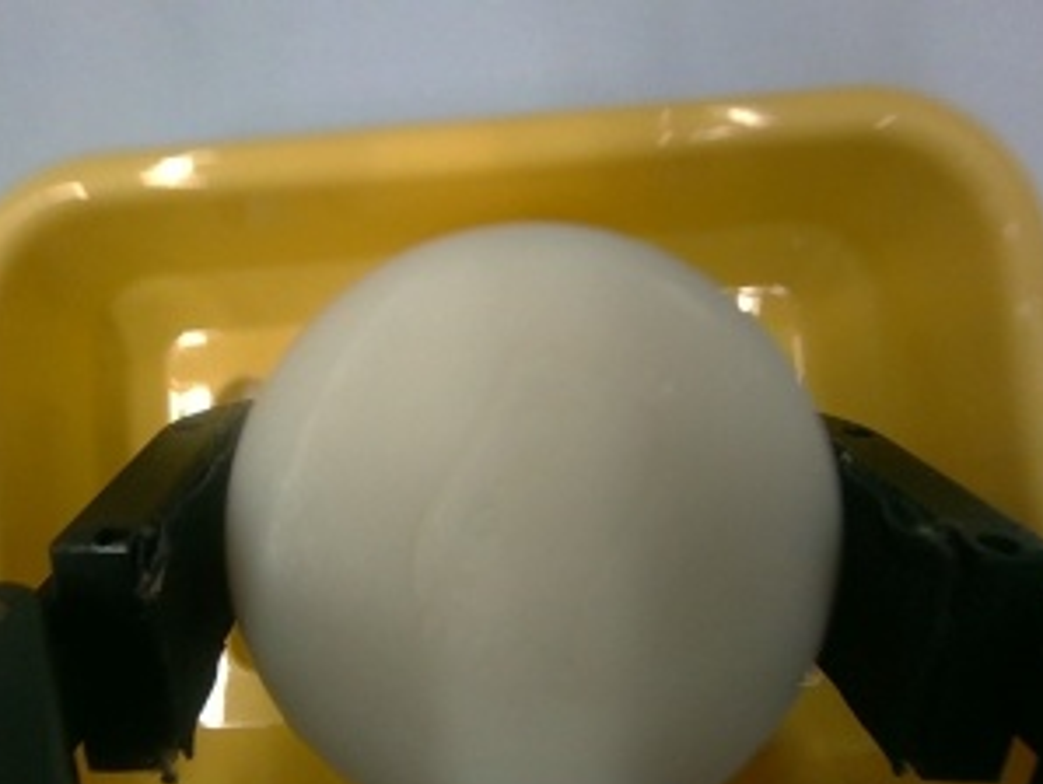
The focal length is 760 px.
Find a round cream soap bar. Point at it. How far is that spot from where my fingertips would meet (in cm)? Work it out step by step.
Where the fingertips would meet: pixel (492, 463), depth ≈ 11.2 cm
Round cream soap bar: pixel (533, 516), depth ≈ 6.4 cm
Ahead = object depth − fingertip depth = 6.4 − 11.2 = -4.8 cm
Right of the fingertips ≈ 0.0 cm
Down from the fingertips ≈ 0.2 cm
Total distance = √(ahead² + right² + down²) = √((-4.8)² + 0.0² + 0.2²) = 4.8 cm
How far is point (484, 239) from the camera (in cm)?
7.0
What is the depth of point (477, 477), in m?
0.065
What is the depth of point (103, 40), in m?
0.130
